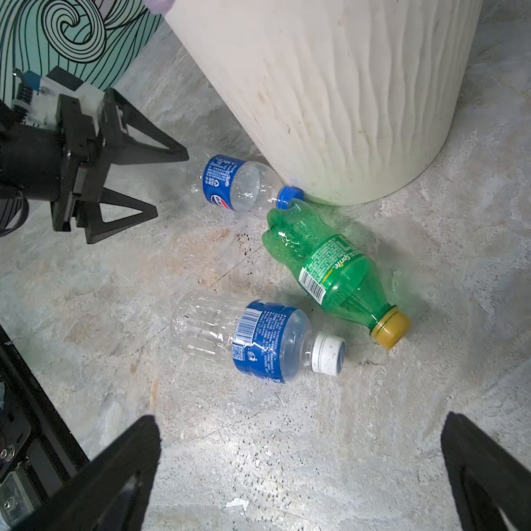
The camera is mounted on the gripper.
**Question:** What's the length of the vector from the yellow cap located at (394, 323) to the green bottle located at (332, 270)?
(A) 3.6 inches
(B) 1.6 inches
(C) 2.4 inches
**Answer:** (C)

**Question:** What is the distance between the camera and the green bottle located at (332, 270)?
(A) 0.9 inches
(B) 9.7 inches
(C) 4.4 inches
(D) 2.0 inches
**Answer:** (B)

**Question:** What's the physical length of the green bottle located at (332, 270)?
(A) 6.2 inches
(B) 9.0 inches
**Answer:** (A)

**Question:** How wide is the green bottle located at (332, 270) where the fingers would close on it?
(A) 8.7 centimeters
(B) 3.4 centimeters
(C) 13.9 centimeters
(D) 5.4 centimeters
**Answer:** (D)

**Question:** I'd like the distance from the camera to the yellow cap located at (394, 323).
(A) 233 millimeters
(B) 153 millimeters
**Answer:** (A)

